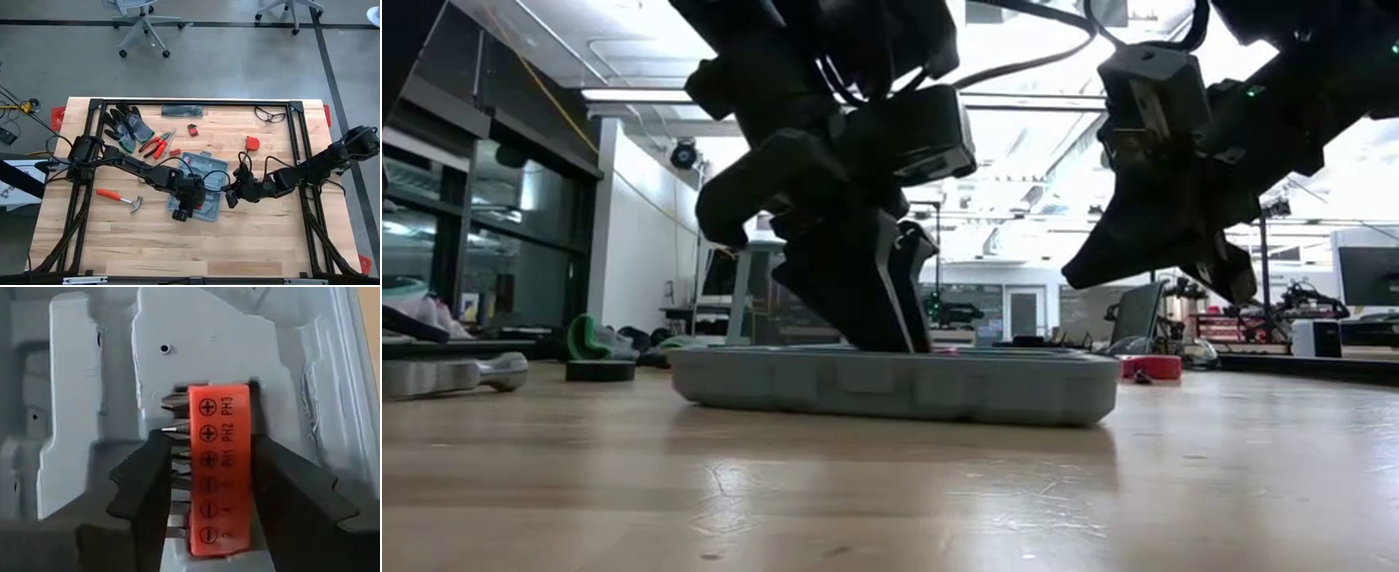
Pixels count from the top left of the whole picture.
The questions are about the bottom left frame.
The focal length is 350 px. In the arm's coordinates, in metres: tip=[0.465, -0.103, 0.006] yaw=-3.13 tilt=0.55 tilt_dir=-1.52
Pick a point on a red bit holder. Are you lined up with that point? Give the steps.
Red bit holder: pixel (217, 462)
Spot straight below the gripper: (212, 449)
Gap right in the image ≈ 0.000 m
Gap up in the image ≈ -0.004 m
Image right, in the arm's axes = (cos(yaw), sin(yaw)) = (cos(-3.13), sin(-3.13)) = (-1.000, -0.012)
Image up, in the arm's axes = (-sin(yaw), cos(yaw)) = (0.012, -1.000)
Move = gap right * image right + gap up * image up = 0.000 * (-1.000, -0.012) + (-0.004) * (0.012, -1.000) = (0.000, 0.004) m
New position = tip + move = (0.465, -0.103) + (0.000, 0.004) = (0.465, -0.099) m
Distance to move = sqrt(0.000^2 + 0.004^2) = 0.004 m
Lined up (within 0.02 m)? 0.004 < 0.02, so yes
